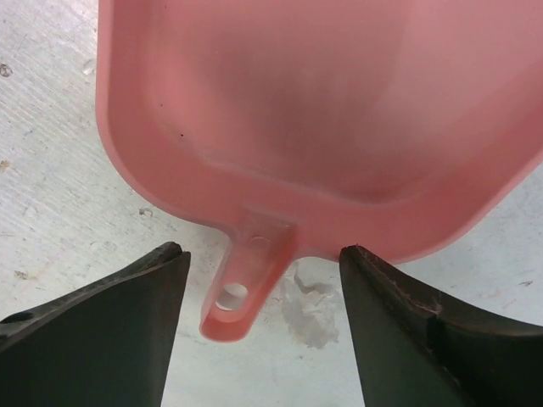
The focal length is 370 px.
how much behind point (395,80) is point (505,245) Roughly 4.7 centimetres.
At what distance from the camera does point (9,117) appear? Roughly 14.8 centimetres.
What is the distance between the camera and point (169,160)? Roughly 15.3 centimetres.
Is the separation between point (378,92) and the camera under 30 centimetres? Write 1 for yes and 0 for no. 1
is point (505,315) further away than 10 centimetres from cam
Write 1 for yes and 0 for no. 1
